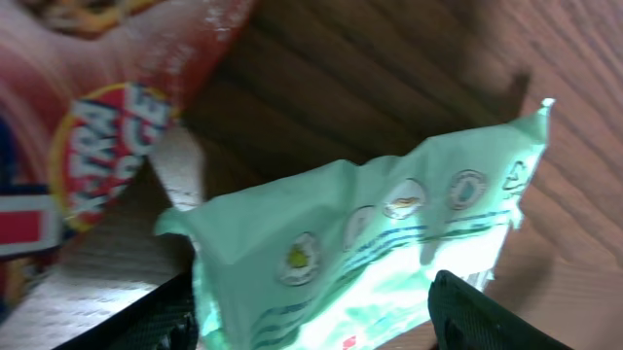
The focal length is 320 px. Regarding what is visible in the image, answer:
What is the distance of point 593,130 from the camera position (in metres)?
0.14

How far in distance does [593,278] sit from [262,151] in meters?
0.27

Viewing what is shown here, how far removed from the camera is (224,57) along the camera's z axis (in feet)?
0.24

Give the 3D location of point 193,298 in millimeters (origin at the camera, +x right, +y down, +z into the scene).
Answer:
(-36, 37, 94)

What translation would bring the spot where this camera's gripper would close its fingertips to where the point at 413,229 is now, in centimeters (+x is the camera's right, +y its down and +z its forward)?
(3.2, -1.7, 0.2)

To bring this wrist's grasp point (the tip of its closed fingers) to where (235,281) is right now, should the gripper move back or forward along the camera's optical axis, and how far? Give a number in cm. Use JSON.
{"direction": "back", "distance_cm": 2.0}

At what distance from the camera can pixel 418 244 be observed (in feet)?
0.33

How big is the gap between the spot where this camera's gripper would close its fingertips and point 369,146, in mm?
47

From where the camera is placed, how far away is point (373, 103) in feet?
0.30

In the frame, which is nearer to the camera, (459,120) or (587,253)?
(459,120)

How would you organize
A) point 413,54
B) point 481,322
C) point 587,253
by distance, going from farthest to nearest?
point 587,253
point 413,54
point 481,322

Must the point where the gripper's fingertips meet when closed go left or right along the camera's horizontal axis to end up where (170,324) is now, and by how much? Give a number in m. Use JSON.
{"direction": "left", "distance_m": 0.036}

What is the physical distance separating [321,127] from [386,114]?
0.02 metres

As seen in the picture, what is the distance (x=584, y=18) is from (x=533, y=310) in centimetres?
18.6

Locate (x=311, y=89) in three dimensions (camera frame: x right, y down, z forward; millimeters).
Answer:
(-1, -23, 84)

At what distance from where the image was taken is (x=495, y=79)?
0.11m

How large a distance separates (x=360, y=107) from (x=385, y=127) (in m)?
0.01

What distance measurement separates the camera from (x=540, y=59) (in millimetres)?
111

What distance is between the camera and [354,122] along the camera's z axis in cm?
9.4

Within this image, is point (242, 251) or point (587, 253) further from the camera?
point (587, 253)

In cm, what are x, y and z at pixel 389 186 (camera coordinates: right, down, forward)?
(2.2, 0.3, 9.0)

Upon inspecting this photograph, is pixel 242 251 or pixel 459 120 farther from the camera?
pixel 459 120

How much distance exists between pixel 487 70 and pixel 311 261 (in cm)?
8.4

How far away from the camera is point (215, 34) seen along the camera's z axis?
0.227 ft

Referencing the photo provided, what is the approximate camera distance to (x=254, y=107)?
0.08 metres

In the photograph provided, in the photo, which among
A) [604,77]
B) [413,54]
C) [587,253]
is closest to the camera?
[413,54]

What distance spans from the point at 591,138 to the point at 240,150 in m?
0.16
